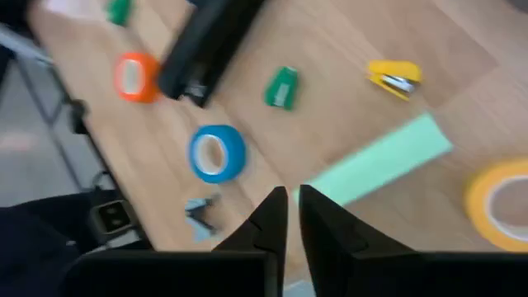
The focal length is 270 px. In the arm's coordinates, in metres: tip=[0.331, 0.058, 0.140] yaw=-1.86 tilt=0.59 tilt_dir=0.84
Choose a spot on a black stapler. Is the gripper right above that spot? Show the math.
Black stapler: pixel (219, 21)
Spot straight below the gripper: (349, 162)
Offset right in the picture ~ -0.119 m
Offset up in the picture ~ 0.116 m
Picture right, in the arm's axes = (cos(yaw), sin(yaw)) = (cos(-1.86), sin(-1.86)) = (-0.285, -0.958)
Picture up, in the arm's axes = (-sin(yaw), cos(yaw)) = (0.958, -0.285)
Move = offset right * picture right + offset up * picture up = -0.119 * (-0.285, -0.958) + 0.116 * (0.958, -0.285) = (0.145, 0.081) m
New position = tip + move = (0.331, 0.058) + (0.145, 0.081) = (0.476, 0.139) m
Distance to move = sqrt(0.145**2 + 0.081**2) = 0.166 m
Lined up (within 0.02 m)? 0.166 >= 0.02, so no
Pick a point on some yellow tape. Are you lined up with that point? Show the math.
Yellow tape: pixel (506, 172)
Spot straight below the gripper: (349, 162)
Offset right in the picture ~ 0.091 m
Offset up in the picture ~ -0.002 m
Picture right, in the arm's axes = (cos(yaw), sin(yaw)) = (cos(-1.86), sin(-1.86)) = (-0.285, -0.958)
Picture up, in the arm's axes = (-sin(yaw), cos(yaw)) = (0.958, -0.285)
Move = offset right * picture right + offset up * picture up = 0.091 * (-0.285, -0.958) + (-0.002) * (0.958, -0.285) = (-0.028, -0.087) m
New position = tip + move = (0.331, 0.058) + (-0.028, -0.087) = (0.303, -0.029) m
Distance to move = sqrt((-0.028)**2 + (-0.087)**2) = 0.091 m
Lined up (within 0.02 m)? 0.091 >= 0.02, so no
